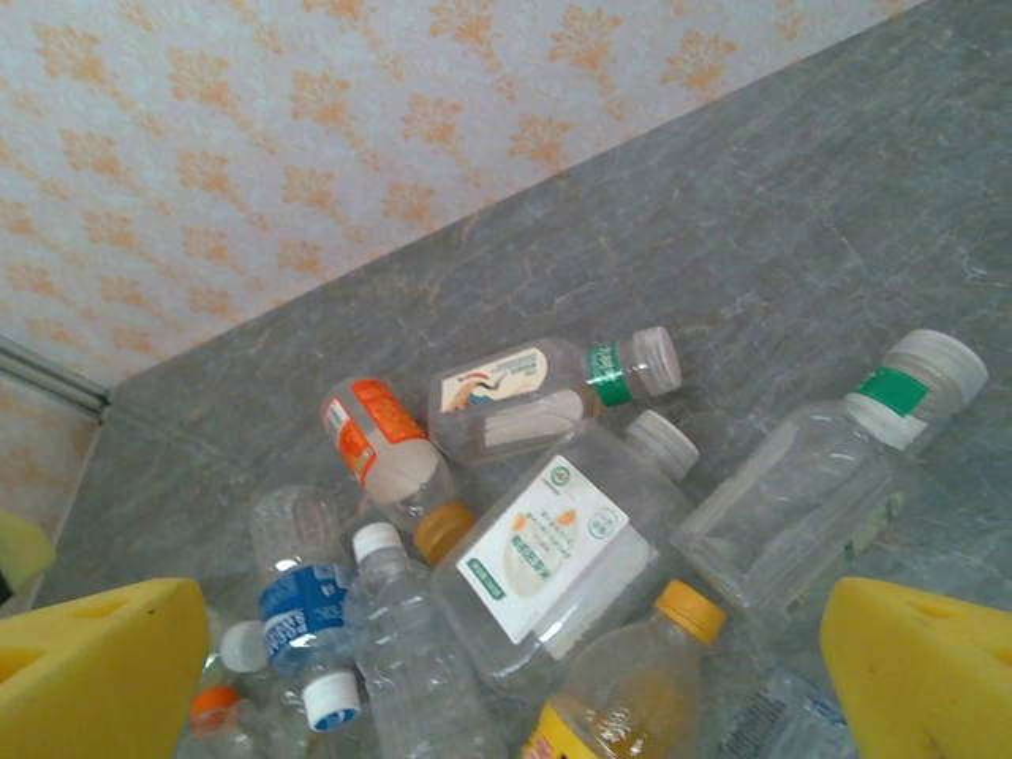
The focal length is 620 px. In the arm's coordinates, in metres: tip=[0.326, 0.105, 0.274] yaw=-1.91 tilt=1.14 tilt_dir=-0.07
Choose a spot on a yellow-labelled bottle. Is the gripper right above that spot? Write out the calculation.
Yellow-labelled bottle: pixel (626, 699)
Spot straight below the gripper: (778, 728)
Offset right in the image ≈ -0.061 m
Offset up in the image ≈ 0.014 m
Image right, in the arm's axes = (cos(yaw), sin(yaw)) = (cos(-1.91), sin(-1.91)) = (-0.333, -0.943)
Image up, in the arm's axes = (-sin(yaw), cos(yaw)) = (0.943, -0.333)
Move = offset right * image right + offset up * image up = -0.061 * (-0.333, -0.943) + 0.014 * (0.943, -0.333) = (0.034, 0.053) m
Target = tip + move = (0.326, 0.105) + (0.034, 0.053) = (0.360, 0.158) m
Length of the move = sqrt(0.034^2 + 0.053^2) = 0.063 m
Lined up (within 0.02 m)? 0.063 >= 0.02, so no
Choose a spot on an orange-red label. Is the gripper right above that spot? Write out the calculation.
Orange-red label: pixel (381, 404)
Spot straight below the gripper: (778, 728)
Offset right in the image ≈ -0.223 m
Offset up in the image ≈ 0.216 m
Image right, in the arm's axes = (cos(yaw), sin(yaw)) = (cos(-1.91), sin(-1.91)) = (-0.333, -0.943)
Image up, in the arm's axes = (-sin(yaw), cos(yaw)) = (0.943, -0.333)
Move = offset right * image right + offset up * image up = -0.223 * (-0.333, -0.943) + 0.216 * (0.943, -0.333) = (0.278, 0.138) m
Target = tip + move = (0.326, 0.105) + (0.278, 0.138) = (0.604, 0.243) m
Length of the move = sqrt(0.278^2 + 0.138^2) = 0.310 m
Lined up (within 0.02 m)? 0.310 >= 0.02, so no
